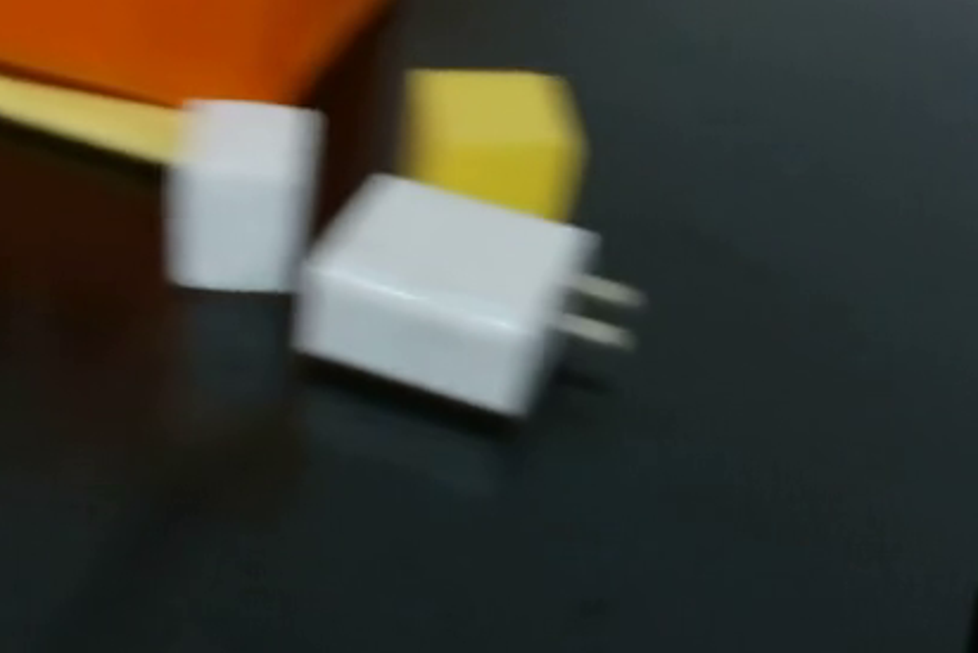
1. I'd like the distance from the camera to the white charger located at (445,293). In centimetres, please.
Approximately 31.4 centimetres.
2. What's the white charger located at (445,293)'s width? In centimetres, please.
Roughly 4.8 centimetres.
